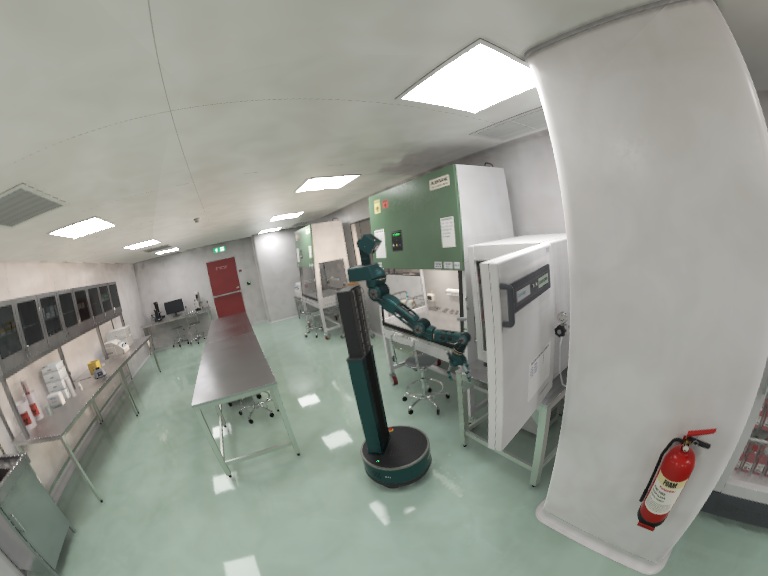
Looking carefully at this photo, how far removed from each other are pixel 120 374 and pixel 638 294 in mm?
5227

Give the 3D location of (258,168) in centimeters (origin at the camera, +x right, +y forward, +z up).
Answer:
(-99.3, 208.1, 94.6)

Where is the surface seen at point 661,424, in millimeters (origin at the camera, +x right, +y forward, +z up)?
(1086, 710, -534)

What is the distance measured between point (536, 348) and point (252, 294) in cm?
817.7

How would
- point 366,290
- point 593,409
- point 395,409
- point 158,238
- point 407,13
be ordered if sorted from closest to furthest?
point 407,13 < point 593,409 < point 395,409 < point 158,238 < point 366,290

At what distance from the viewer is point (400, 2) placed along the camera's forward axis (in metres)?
0.60

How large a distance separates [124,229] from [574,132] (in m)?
4.11

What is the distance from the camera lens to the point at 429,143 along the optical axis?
2.25 m

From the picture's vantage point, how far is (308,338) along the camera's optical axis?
5971mm

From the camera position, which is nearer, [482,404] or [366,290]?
[482,404]

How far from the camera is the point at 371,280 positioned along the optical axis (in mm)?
1755

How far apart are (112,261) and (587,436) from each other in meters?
7.75

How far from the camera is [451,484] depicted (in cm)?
179.9

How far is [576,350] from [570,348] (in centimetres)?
3.9

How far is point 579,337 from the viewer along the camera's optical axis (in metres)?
1.04

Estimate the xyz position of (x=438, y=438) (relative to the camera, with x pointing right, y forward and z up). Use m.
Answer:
(0.483, 2.373, -1.333)

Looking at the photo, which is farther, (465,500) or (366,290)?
(366,290)

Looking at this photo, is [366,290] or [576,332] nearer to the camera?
[576,332]

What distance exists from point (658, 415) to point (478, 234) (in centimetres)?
176.9

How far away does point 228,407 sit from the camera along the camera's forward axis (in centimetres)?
334.0

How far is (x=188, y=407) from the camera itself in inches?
131.71

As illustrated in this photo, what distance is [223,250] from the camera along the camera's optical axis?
24.641 ft

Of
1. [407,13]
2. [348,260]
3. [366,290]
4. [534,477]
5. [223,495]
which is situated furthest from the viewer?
[348,260]
